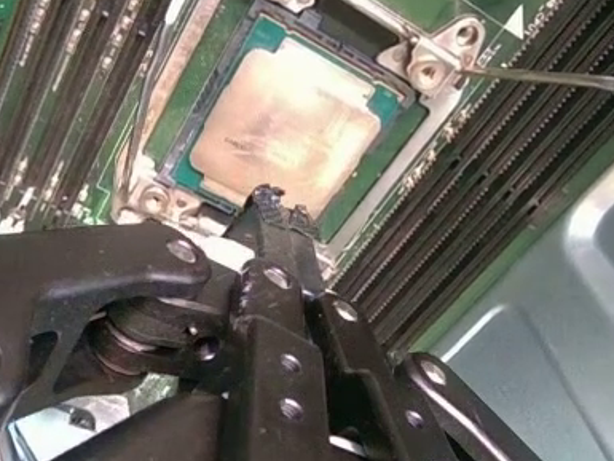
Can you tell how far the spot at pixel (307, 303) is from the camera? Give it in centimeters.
It's about 12.8 cm away.
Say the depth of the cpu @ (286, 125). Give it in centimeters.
17.6 cm from the camera.
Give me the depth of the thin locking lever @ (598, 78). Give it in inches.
The depth is 7.2 in.
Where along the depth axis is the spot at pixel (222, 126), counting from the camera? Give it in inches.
Somewhere near 6.9 in.
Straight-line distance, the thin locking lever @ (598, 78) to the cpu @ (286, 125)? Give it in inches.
My estimate is 3.4 in.
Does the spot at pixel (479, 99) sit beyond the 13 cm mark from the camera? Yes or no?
Yes.
